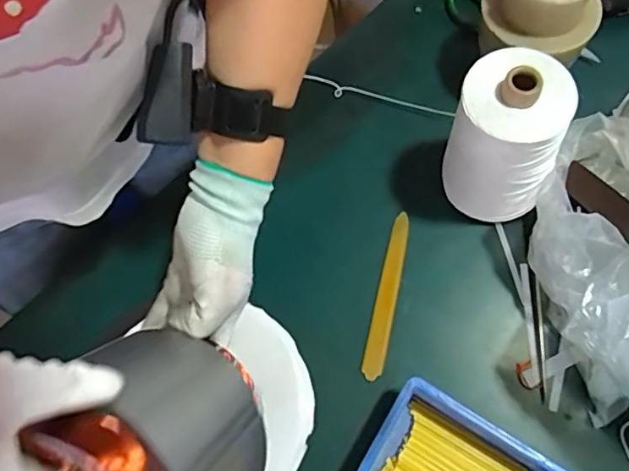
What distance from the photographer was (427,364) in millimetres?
521

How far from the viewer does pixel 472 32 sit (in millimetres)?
595

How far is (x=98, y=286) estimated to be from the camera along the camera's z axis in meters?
0.58

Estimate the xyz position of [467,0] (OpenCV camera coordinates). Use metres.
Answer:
(0.191, -0.293, 0.614)

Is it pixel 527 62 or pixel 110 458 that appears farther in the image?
pixel 527 62

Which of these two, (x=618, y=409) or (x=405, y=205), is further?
(x=405, y=205)

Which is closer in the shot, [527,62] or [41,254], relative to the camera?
[527,62]

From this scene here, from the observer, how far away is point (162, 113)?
1.181 ft

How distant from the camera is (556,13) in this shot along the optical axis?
1.598 feet

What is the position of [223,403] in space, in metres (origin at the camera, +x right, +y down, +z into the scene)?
(-0.061, 0.116, 0.385)

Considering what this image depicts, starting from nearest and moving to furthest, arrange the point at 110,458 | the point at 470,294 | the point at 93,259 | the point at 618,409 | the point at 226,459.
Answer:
the point at 110,458 → the point at 226,459 → the point at 618,409 → the point at 470,294 → the point at 93,259

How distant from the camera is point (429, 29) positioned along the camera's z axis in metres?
0.62

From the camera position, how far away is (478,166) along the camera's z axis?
450mm

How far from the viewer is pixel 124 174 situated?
1.467 feet

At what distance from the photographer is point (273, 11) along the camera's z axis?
33.6cm

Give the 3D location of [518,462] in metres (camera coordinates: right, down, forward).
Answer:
(0.176, 0.192, 0.451)

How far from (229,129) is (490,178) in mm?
236

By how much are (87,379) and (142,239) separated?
0.31 metres

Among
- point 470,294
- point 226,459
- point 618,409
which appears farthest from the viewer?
point 470,294

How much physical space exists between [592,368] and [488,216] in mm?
166

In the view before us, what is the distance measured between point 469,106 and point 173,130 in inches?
8.93

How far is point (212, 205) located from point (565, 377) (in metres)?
0.36

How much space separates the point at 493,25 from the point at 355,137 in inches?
7.55
